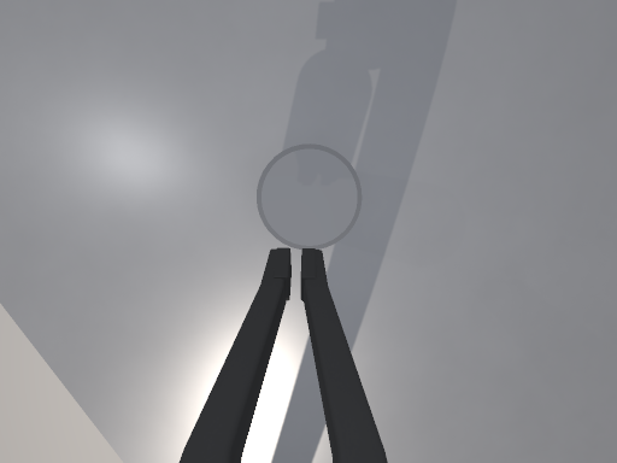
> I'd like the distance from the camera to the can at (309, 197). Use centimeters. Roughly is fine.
About 18 centimeters
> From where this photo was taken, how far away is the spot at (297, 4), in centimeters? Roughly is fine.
About 26 centimeters
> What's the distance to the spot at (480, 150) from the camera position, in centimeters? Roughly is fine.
About 28 centimeters
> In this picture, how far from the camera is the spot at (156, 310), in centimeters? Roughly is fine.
About 30 centimeters
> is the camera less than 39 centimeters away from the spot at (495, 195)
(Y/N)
Y
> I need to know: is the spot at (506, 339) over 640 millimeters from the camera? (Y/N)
N
